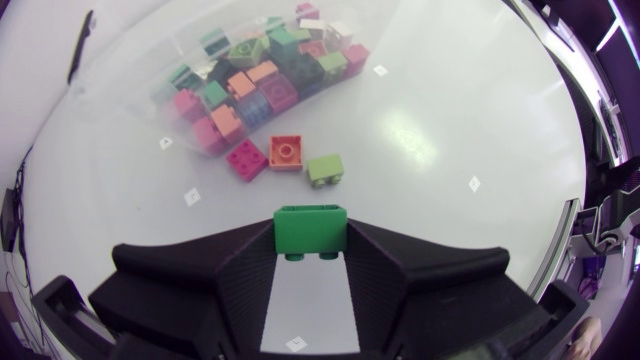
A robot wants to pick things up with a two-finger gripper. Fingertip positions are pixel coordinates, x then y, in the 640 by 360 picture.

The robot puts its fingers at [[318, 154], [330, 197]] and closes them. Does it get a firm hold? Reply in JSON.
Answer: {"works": true}

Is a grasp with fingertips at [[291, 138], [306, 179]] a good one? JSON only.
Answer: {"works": false, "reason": "finger_hits_object"}

